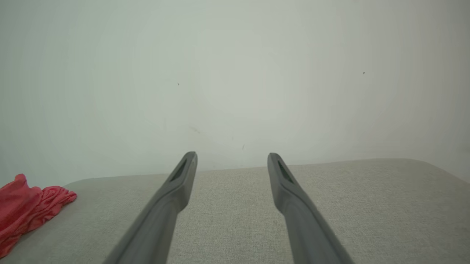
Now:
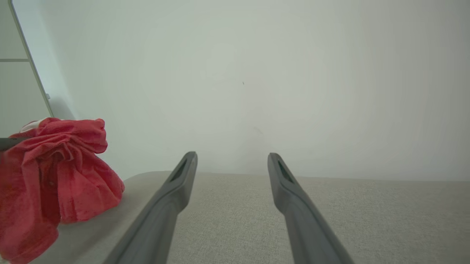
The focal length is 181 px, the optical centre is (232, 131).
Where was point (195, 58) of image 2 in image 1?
[129, 60]
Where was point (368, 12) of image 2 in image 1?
[279, 25]
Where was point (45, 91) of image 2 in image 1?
out of view
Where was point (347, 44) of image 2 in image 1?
[265, 52]
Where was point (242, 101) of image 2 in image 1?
[179, 102]
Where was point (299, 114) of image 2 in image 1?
[232, 113]
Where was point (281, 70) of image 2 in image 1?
[213, 74]
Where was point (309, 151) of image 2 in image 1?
[243, 146]
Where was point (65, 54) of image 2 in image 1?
out of view
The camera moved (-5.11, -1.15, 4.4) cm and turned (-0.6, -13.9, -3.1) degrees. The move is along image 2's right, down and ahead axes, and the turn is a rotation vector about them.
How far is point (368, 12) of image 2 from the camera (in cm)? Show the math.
Match in image 1: (279, 25)
Lens distortion: too large to triangulate
Depth ≈ 38.8 cm
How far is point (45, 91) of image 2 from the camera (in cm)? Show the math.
Match in image 1: out of view, so can't triangulate
Depth ≈ 94.0 cm
